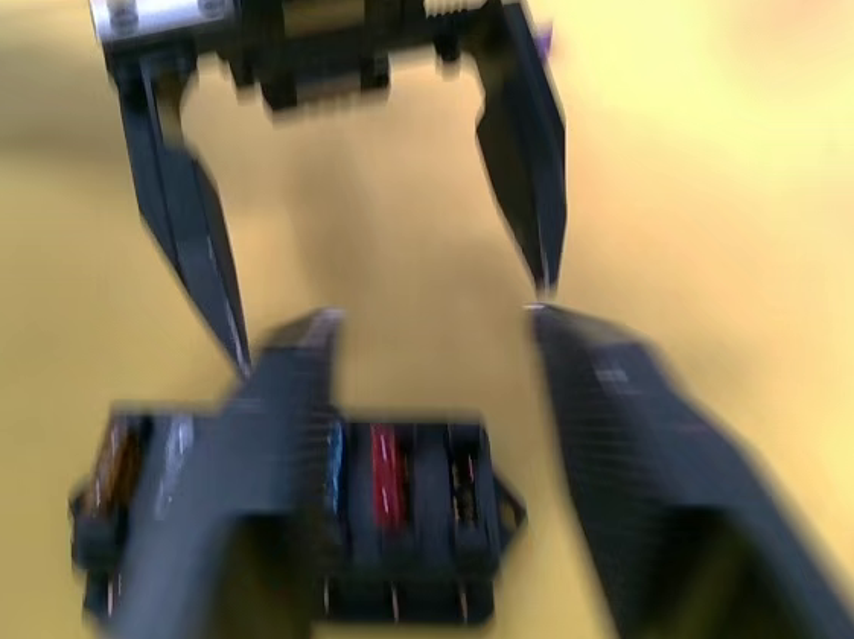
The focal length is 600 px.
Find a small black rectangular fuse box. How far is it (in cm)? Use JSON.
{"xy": [420, 516], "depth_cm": 13.2}
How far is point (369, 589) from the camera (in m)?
0.134
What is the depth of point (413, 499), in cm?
13.4
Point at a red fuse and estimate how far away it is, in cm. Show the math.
Position in the image: (387, 455)
Edge pixels: (387, 426), (391, 531)
Apparent span = √((391 - 387)² + (531 - 426)²) = 105 px
Real span ≈ 2.3 cm
Depth = focal length × real span / apparent span = 600 × 2.3 / 105 = 13.1 cm
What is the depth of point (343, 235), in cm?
20.7
